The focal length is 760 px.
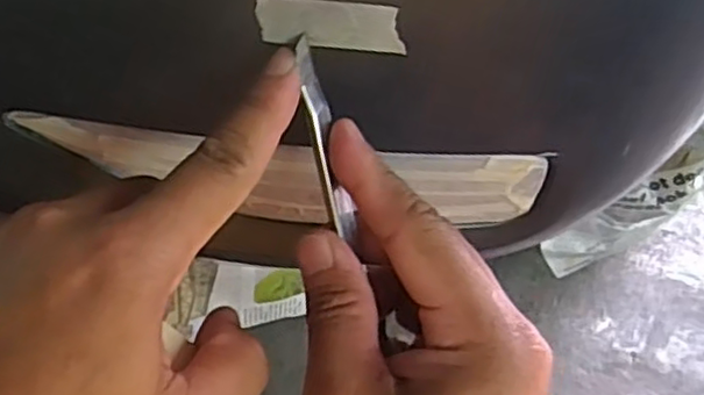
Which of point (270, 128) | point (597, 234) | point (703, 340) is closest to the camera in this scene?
point (270, 128)

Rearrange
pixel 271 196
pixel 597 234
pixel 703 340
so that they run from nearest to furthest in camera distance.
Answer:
pixel 271 196, pixel 597 234, pixel 703 340

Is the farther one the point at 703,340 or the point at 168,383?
the point at 703,340

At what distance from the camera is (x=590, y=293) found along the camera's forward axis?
1.122 meters

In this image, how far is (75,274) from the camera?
0.632 feet

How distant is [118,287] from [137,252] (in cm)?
1.1

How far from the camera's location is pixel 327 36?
0.251m

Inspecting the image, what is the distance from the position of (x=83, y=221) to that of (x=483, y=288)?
11.8 centimetres

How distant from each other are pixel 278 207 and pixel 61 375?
161mm

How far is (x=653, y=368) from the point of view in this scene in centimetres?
104.2

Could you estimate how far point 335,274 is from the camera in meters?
0.255

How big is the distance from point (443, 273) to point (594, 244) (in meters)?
0.633

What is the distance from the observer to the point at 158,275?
20.2cm

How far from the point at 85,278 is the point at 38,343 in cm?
2.0

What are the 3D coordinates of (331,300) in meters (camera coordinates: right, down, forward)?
(-0.007, 0.034, 0.252)

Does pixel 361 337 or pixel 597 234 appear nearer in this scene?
pixel 361 337

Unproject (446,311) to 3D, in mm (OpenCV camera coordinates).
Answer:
(28, 34, 230)

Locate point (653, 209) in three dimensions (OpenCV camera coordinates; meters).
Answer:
(0.290, 0.012, 0.762)

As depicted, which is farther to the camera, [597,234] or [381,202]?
[597,234]

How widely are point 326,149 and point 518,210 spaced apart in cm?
12.8

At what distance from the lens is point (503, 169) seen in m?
0.322

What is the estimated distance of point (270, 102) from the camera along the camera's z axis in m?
0.239

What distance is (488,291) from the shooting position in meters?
0.232
